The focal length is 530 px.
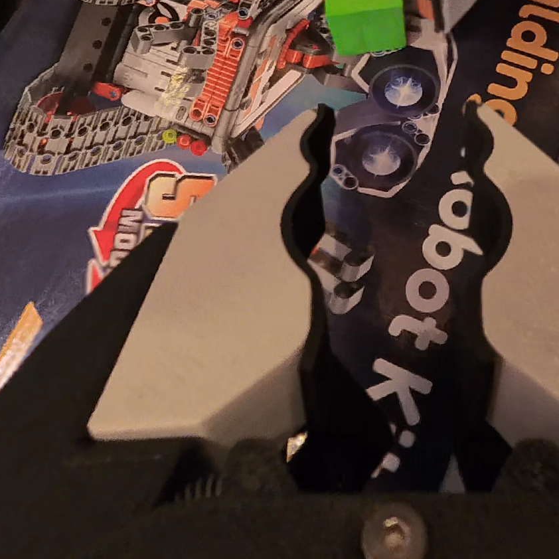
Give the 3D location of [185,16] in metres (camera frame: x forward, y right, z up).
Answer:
(0.204, -0.036, 0.103)

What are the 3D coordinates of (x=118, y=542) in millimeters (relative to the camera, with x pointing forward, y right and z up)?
(60, -13, -23)

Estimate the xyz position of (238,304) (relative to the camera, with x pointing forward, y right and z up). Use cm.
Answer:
(8.3, -0.5, -0.2)

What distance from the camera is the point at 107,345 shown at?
0.269 feet

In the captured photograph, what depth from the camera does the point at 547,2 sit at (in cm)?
16.2

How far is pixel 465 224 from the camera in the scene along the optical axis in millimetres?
162

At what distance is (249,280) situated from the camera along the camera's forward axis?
8.6cm

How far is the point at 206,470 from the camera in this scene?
0.074 m

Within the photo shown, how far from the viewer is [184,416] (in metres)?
0.072

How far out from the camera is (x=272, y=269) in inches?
3.42

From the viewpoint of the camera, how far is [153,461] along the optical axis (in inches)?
2.72

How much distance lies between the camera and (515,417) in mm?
70
